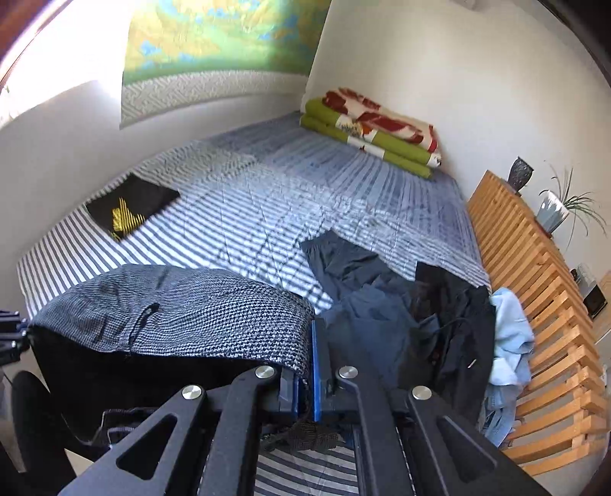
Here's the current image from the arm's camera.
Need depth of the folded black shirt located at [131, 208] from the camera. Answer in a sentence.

From where the picture was taken, the folded black shirt located at [131, 208] is about 0.524 metres away.

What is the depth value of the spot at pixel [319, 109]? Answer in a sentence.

In this image, the depth of the spot at pixel [319, 109] is roughly 1.093 metres.

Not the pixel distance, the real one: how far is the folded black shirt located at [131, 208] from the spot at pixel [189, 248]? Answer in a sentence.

The vector from the folded black shirt located at [131, 208] to the spot at pixel [189, 248] has a length of 0.262 metres.

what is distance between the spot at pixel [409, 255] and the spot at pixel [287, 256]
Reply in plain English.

Straight-line distance, the spot at pixel [409, 255] to the spot at pixel [287, 256]: 0.354 metres.

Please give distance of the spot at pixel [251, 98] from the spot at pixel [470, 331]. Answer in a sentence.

The distance separating the spot at pixel [251, 98] and the spot at pixel [470, 331] is roughly 1.261 metres.

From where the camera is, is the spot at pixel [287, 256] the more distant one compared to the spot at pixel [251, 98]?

no

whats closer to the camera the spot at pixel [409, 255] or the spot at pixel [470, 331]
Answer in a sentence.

For the spot at pixel [409, 255] versus the spot at pixel [470, 331], closer to the camera is the spot at pixel [470, 331].

